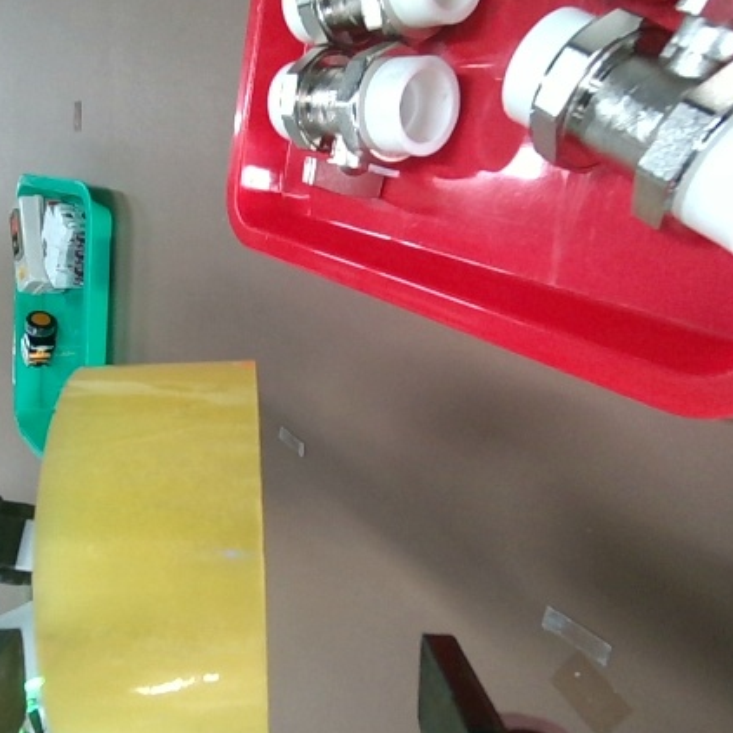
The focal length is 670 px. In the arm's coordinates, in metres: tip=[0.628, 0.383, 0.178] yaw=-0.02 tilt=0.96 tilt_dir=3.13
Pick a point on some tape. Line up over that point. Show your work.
Tape: at (157, 558)
Spot straight below the gripper: (229, 648)
Error right in the picture: about -0.004 m
Error up in the picture: about 0.026 m
Picture right, in the arm's axes = (cos(yaw), sin(yaw)) = (cos(-0.02), sin(-0.02)) = (1.000, -0.020)
Picture up, in the arm's axes = (-sin(yaw), cos(yaw)) = (0.020, 1.000)
Move = error right * picture right + error up * picture up = -0.004 * (1.000, -0.020) + 0.026 * (0.020, 1.000) = (-0.003, 0.026) m
New position = tip + move = (0.628, 0.383) + (-0.003, 0.026) = (0.625, 0.409) m
Distance to move = sqrt((-0.003)^2 + 0.026^2) = 0.026 m
Lined up before moving (within 0.02 m)? 0.026 >= 0.02, so no
